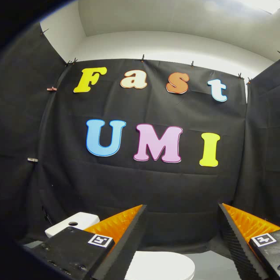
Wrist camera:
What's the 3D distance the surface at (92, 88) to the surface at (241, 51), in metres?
2.471 metres

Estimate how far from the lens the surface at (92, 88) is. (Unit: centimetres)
131.8 centimetres

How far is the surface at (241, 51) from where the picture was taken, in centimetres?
160.3 centimetres

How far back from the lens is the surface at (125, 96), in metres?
1.243 metres

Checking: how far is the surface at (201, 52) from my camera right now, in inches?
61.5 inches

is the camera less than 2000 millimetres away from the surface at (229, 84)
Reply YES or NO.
YES

